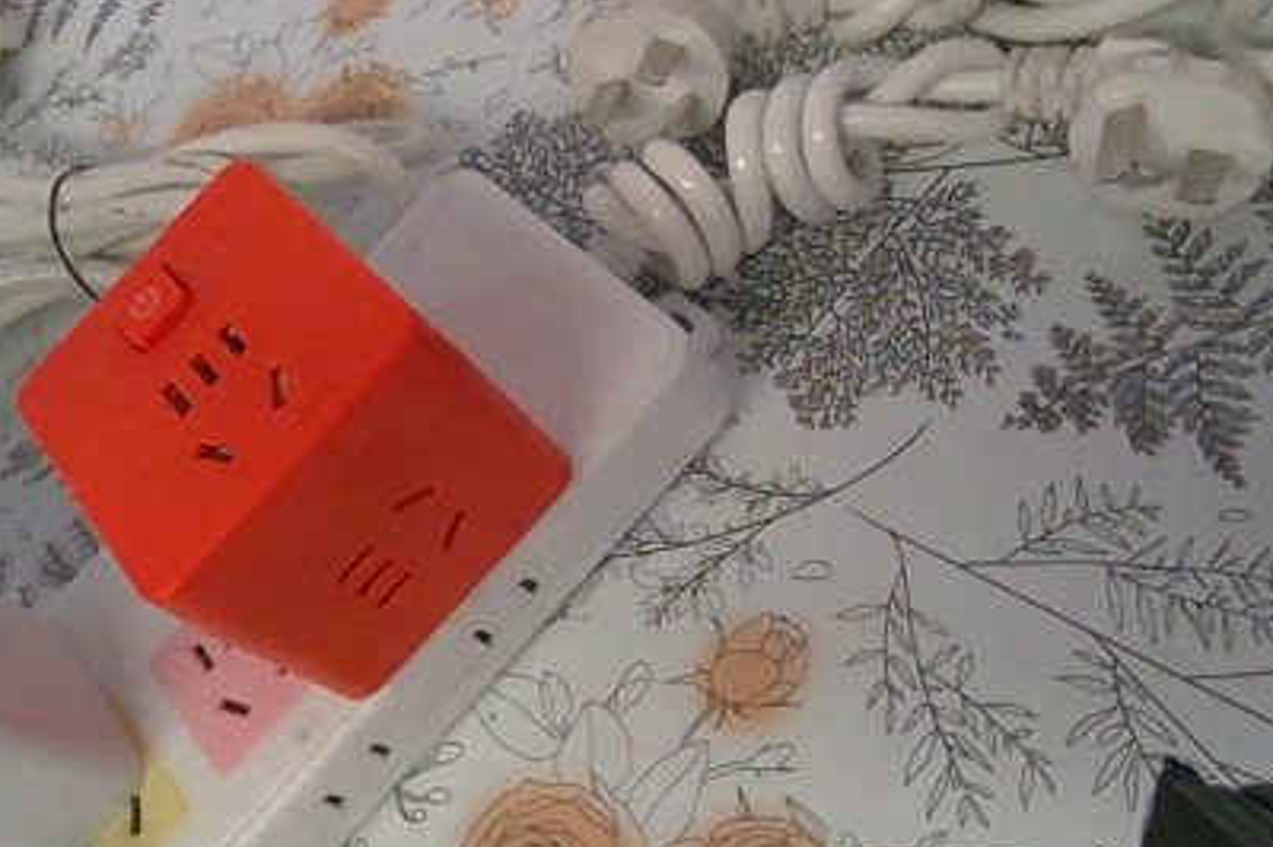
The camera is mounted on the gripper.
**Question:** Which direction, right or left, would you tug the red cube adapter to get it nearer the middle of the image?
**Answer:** right

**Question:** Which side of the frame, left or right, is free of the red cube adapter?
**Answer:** right

